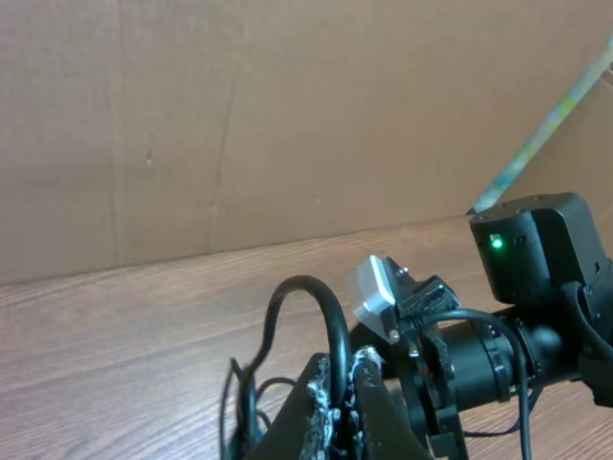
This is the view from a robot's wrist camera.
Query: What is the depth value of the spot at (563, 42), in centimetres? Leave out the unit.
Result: 69.9
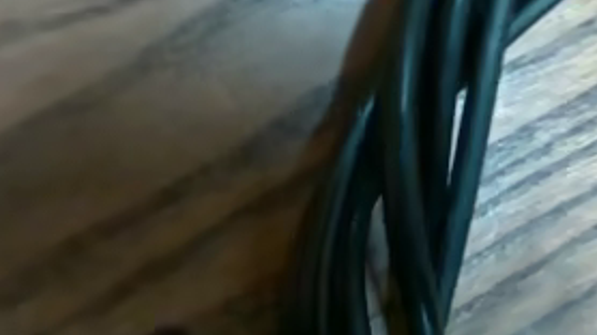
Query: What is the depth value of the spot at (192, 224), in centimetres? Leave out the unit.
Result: 11.4
